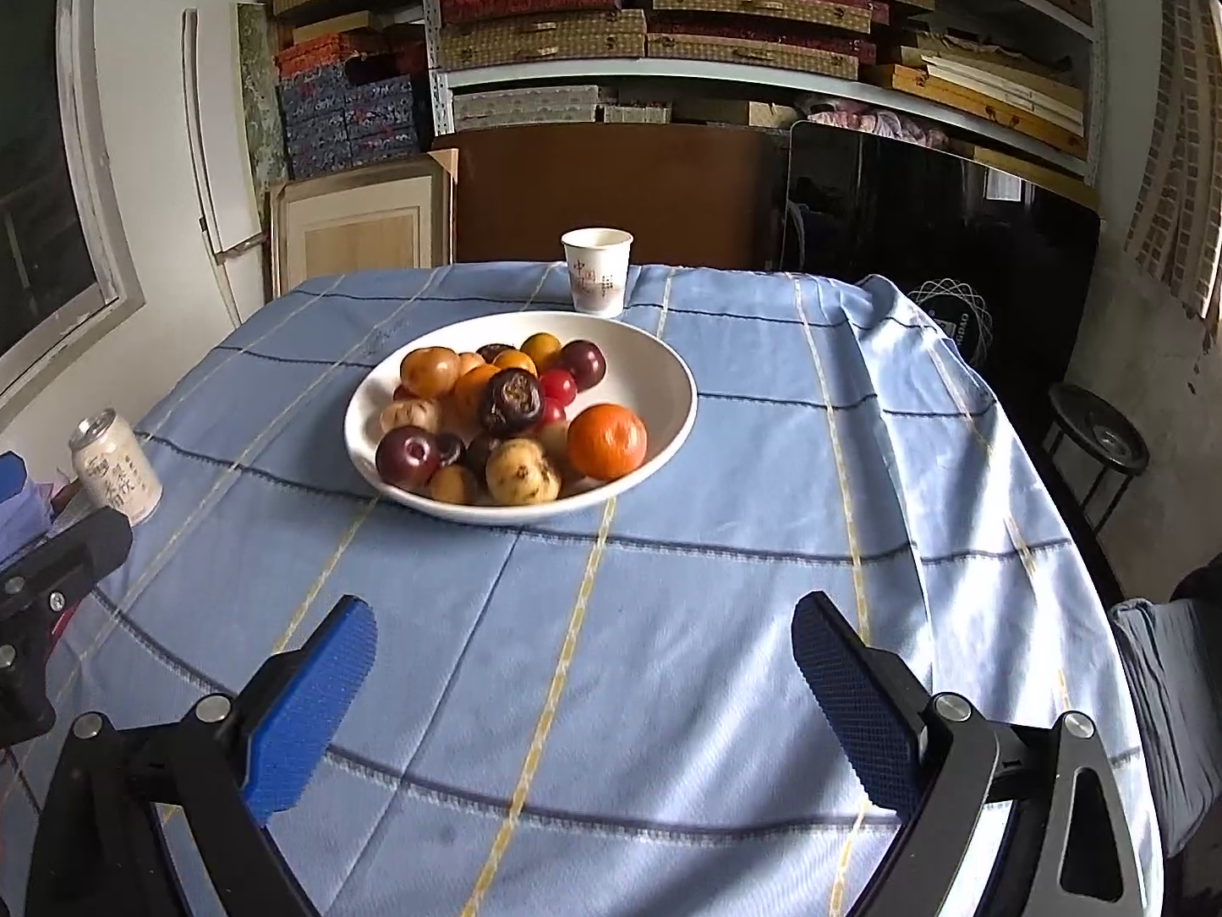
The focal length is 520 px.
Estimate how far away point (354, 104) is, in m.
1.217
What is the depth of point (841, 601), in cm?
26.2
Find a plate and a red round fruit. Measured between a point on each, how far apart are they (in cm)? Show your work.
Plate: at (650, 381), depth ≈ 40.9 cm
Red round fruit: at (580, 359), depth ≈ 39.9 cm
Offset across the image ≈ 5.8 cm
Depth offset = 40.9 - 39.9 = 1.0 cm
Total distance = sqrt(offset across the image^2 + depth offset^2) = sqrt(5.8^2 + 1.0^2) = 5.9 cm
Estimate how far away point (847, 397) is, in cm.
41.2
